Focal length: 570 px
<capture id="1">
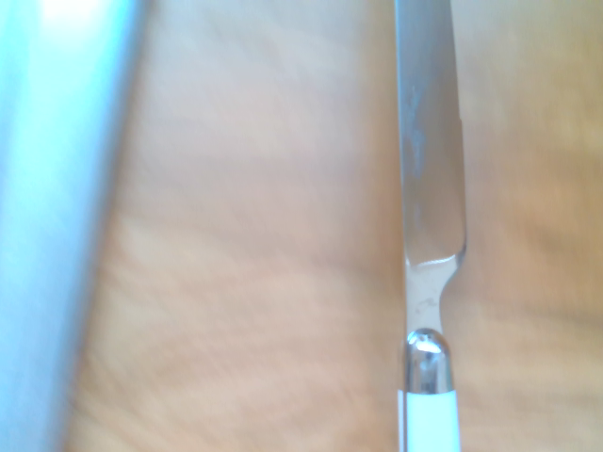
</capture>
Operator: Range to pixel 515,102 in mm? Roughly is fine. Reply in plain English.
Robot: From the lens, pixel 515,102 is about 173mm away.
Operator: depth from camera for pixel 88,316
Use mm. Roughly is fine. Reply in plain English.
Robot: The camera is separated from pixel 88,316 by 165mm.
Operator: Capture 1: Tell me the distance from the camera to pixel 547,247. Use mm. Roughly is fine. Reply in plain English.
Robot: Pixel 547,247 has a depth from the camera of 172mm.
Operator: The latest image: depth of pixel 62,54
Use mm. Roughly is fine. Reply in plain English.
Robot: From where the picture was taken, pixel 62,54 is about 169mm away.
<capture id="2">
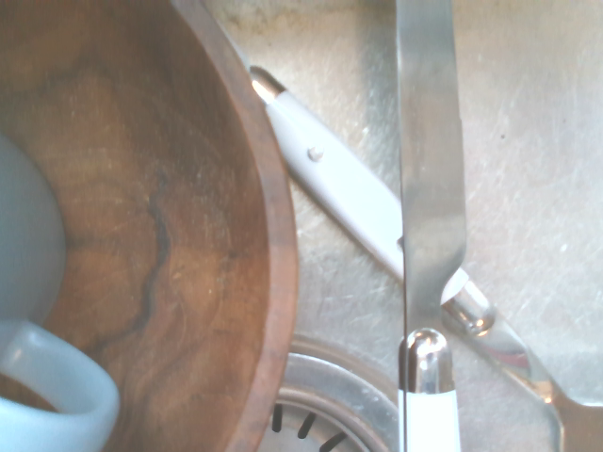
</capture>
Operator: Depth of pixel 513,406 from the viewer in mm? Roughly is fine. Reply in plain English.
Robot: From the lens, pixel 513,406 is about 172mm away.
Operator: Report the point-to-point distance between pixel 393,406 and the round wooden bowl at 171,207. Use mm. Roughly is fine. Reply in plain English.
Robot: The segment joining pixel 393,406 and the round wooden bowl at 171,207 has a length of 88mm.
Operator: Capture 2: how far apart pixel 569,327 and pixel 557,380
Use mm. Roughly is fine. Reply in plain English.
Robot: The distance of pixel 569,327 from pixel 557,380 is about 16mm.
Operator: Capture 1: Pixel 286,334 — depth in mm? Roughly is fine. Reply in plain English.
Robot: The picture puts pixel 286,334 at a depth of 166mm.
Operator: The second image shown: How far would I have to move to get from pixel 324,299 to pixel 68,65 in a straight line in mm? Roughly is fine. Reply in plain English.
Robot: Going straight from pixel 324,299 to pixel 68,65 covers 101mm.
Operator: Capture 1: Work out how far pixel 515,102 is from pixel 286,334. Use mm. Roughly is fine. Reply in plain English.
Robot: Measured in 3D, the distance from pixel 515,102 to pixel 286,334 is 98mm.
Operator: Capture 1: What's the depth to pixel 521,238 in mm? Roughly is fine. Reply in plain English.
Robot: In camera coordinates, pixel 521,238 has a depth of 171mm.
